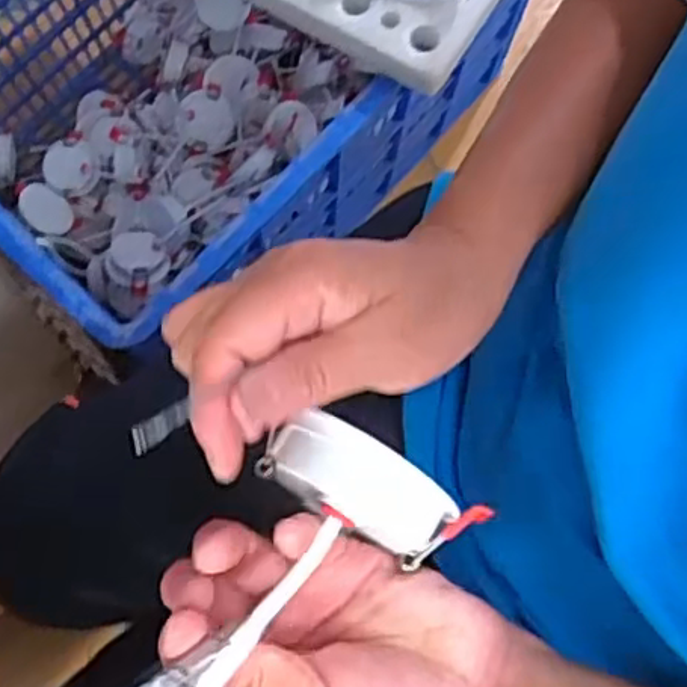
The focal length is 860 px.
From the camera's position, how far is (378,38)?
0.726 meters

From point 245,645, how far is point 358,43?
1.881ft

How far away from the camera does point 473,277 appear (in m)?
0.300

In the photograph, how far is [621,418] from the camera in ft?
1.052

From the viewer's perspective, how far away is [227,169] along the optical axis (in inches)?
39.57

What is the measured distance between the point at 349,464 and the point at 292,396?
1.51 inches

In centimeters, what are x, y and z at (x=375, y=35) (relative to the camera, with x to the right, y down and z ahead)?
(2.8, -27.1, 72.6)

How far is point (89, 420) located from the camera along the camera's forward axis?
526 mm

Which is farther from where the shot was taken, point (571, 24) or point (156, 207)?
point (156, 207)

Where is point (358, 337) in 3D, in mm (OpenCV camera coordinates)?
(4, -3, 277)

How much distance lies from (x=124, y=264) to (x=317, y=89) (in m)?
0.328

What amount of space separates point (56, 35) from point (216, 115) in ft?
0.804

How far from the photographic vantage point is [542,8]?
125.5cm

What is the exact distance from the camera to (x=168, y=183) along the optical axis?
3.299ft

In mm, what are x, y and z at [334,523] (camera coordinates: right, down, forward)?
(-4, 58, 294)

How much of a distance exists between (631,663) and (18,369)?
87.7 cm

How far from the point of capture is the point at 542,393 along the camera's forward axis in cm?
37.7

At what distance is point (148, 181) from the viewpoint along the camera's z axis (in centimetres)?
101.9

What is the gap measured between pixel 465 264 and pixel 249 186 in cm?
68.4
